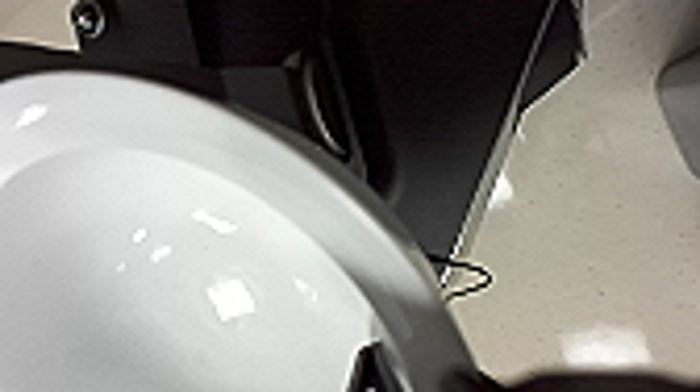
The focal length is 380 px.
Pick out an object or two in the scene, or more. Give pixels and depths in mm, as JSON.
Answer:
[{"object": "white bowl", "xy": [177, 260], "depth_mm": 148}]

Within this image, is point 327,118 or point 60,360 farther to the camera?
point 327,118

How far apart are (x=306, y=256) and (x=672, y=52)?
27.38 inches

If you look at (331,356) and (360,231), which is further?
(331,356)

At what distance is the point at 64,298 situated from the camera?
14.7cm

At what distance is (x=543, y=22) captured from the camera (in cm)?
34.5

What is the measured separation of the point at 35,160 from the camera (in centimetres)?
12.1

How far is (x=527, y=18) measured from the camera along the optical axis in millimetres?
350

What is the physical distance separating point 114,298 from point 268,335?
64 millimetres

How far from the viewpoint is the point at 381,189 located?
0.412 metres

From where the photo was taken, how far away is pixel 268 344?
0.152 meters

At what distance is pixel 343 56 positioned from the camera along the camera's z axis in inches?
16.15

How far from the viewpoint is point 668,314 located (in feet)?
2.118

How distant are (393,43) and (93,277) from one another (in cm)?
34.4

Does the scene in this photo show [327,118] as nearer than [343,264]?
No

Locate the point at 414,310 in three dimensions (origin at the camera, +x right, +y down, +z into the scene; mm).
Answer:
(17, 30, 98)

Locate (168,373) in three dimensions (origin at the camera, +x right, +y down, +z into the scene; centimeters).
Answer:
(-7.6, 7.5, 15.8)

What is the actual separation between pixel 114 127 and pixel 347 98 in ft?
1.014
